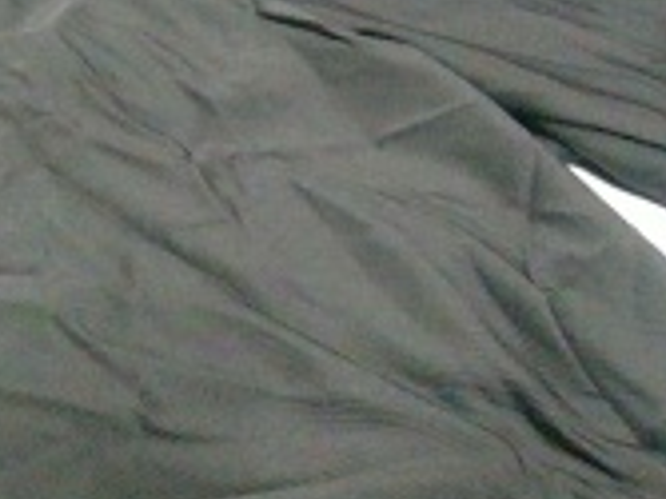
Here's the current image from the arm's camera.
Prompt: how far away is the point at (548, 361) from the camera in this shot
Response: 0.182 meters.

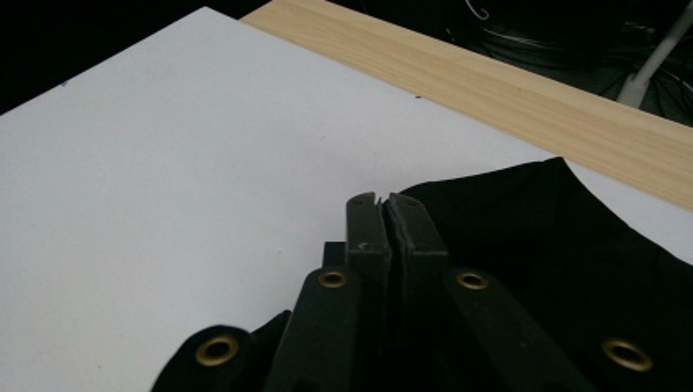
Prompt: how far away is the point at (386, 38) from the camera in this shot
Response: 0.298 meters.

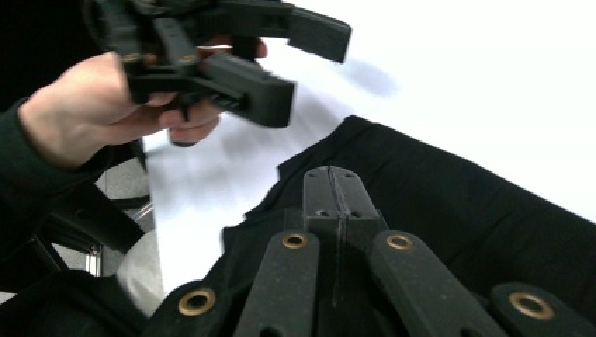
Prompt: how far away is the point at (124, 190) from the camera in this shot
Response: 1.555 meters.

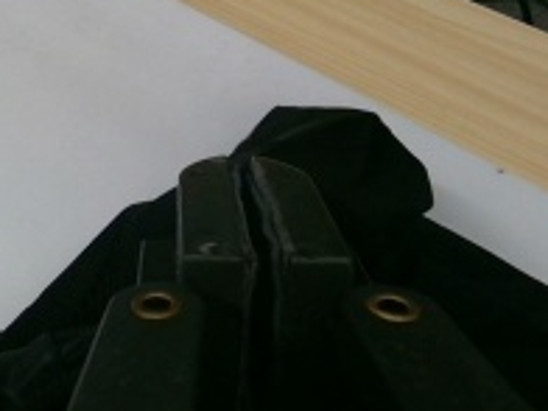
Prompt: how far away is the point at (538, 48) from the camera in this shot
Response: 0.289 meters.

